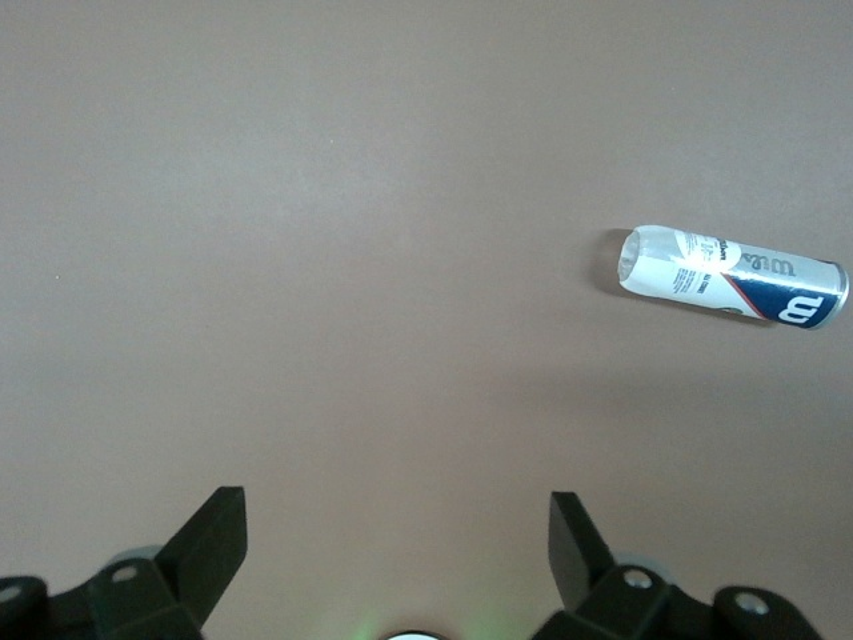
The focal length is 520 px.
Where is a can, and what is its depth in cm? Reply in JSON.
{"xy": [709, 272], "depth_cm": 52.4}
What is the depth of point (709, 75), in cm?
56.0
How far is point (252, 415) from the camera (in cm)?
65.6
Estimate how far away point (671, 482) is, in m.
0.643
